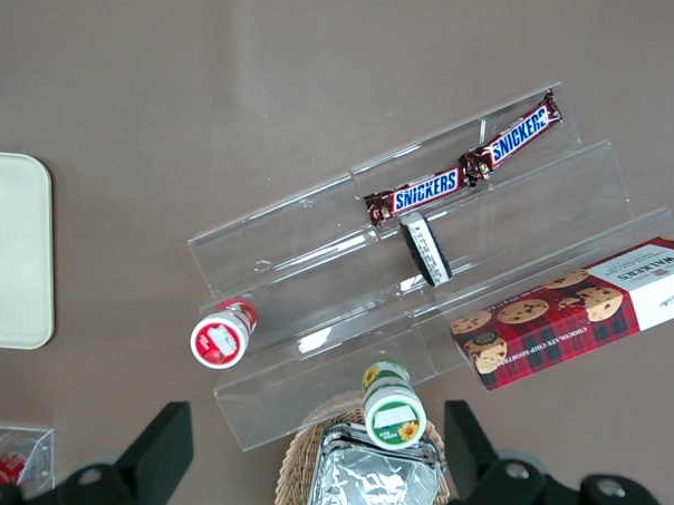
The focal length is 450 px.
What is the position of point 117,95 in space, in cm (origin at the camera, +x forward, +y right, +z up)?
(55.9, -27.0, 19.5)

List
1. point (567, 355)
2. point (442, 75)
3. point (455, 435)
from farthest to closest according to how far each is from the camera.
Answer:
point (442, 75), point (567, 355), point (455, 435)

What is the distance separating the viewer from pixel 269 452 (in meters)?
0.625

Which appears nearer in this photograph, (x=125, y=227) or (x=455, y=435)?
(x=455, y=435)

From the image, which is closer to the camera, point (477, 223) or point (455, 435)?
point (455, 435)

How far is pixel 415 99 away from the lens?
0.557m

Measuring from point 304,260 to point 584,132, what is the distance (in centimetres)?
39.6

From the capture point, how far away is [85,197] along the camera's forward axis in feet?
1.889

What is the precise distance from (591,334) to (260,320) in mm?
388

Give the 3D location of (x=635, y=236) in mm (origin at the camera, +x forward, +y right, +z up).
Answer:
(558, 381, 20)

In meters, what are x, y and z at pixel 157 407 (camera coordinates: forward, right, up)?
(0.612, -0.243, -0.211)

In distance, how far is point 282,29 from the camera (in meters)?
0.548

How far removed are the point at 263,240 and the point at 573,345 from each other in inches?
14.59

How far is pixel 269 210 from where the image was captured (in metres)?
0.570

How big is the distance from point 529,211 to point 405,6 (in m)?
0.300

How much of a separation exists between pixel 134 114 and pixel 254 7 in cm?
19.8

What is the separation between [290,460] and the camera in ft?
1.836

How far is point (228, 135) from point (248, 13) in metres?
0.147

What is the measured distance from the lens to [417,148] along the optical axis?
0.562 metres

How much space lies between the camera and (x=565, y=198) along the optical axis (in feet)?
1.861

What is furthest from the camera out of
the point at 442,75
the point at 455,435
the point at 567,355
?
the point at 442,75

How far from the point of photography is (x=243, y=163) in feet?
1.862
